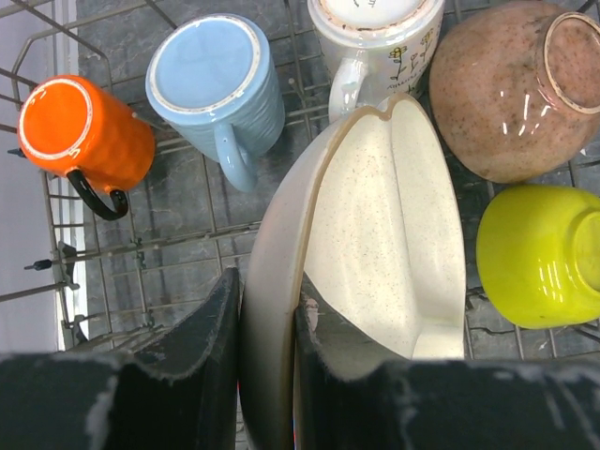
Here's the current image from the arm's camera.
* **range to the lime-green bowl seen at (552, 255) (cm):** 27.4
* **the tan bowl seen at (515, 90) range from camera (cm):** 25.9
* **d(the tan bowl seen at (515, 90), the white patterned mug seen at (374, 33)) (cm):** 9.5
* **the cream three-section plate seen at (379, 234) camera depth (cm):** 17.4
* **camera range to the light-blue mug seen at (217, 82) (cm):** 29.7
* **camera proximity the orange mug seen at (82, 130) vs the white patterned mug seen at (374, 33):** white patterned mug
